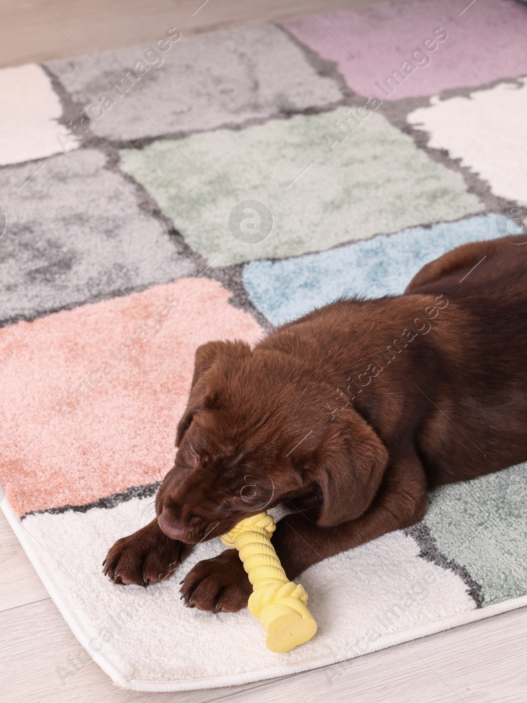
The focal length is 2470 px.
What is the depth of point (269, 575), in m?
2.132
